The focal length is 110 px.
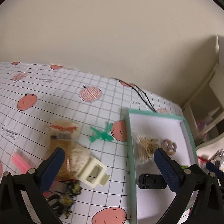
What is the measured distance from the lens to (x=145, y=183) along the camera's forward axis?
164 millimetres

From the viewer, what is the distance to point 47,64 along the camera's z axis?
0.36 meters

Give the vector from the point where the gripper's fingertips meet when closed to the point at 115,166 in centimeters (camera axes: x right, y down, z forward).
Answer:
(1.2, 7.1, 7.4)

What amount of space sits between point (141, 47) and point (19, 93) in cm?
46.0

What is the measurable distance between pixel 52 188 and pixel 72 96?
0.786ft

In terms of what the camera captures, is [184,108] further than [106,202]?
Yes

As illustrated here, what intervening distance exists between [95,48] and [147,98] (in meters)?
0.28

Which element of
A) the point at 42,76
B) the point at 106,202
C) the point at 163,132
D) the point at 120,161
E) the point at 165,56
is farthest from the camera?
the point at 165,56

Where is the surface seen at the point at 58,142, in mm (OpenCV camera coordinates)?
(-84, 47, 145)

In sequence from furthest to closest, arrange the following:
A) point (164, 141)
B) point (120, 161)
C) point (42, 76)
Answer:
point (42, 76)
point (164, 141)
point (120, 161)

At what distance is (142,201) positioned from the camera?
0.516 feet

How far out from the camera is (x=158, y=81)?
0.43m

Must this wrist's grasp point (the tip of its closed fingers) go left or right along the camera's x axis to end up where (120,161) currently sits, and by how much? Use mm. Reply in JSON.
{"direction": "right", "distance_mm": 23}

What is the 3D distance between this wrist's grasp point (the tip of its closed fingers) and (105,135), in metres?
0.10

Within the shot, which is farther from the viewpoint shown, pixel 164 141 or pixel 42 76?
pixel 42 76

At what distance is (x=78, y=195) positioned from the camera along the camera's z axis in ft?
0.47

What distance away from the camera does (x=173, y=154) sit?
8.47 inches

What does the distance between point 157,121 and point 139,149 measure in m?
0.13

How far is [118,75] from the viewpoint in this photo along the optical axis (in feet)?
1.47

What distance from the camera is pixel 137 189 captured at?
17.5 centimetres

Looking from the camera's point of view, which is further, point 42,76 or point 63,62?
point 63,62

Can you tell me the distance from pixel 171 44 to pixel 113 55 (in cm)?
24.0

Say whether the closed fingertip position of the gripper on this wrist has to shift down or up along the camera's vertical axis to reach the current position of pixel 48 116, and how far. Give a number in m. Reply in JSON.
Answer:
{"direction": "up", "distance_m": 0.034}

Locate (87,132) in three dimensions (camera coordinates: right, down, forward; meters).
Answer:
(-0.055, 0.045, 0.234)

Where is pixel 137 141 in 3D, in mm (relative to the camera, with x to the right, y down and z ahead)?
(57, 64, 225)

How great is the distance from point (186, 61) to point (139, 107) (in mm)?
302

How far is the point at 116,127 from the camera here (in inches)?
10.28
